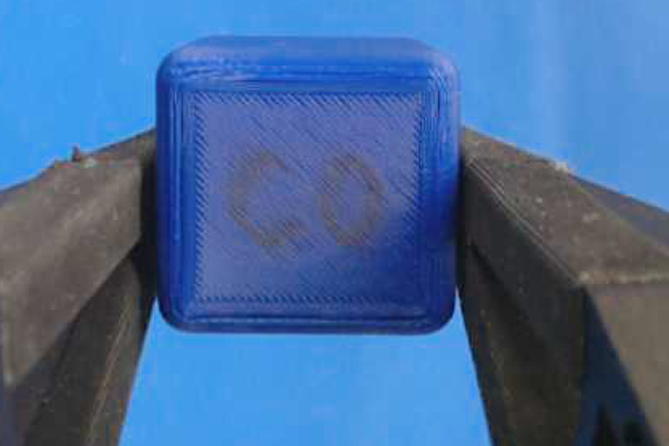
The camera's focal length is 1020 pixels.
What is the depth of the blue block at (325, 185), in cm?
14.0
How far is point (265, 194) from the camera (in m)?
0.14
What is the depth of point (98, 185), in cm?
12.9
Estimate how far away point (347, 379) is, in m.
0.35
